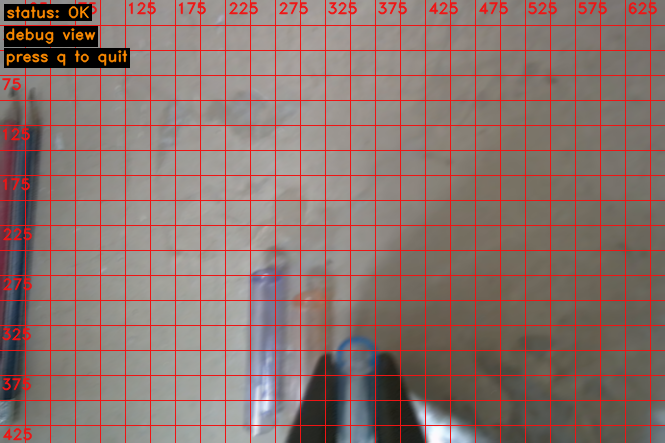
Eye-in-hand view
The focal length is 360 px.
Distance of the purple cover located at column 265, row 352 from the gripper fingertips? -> ~4.0 cm.
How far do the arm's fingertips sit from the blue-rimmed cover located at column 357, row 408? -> ~1.1 cm.
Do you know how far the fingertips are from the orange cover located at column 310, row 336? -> ~1.9 cm.
